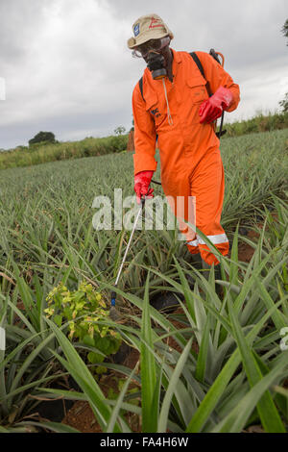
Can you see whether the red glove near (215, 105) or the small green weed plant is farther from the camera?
red glove
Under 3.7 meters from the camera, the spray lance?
Yes
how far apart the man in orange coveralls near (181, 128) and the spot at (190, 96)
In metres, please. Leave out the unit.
0.21
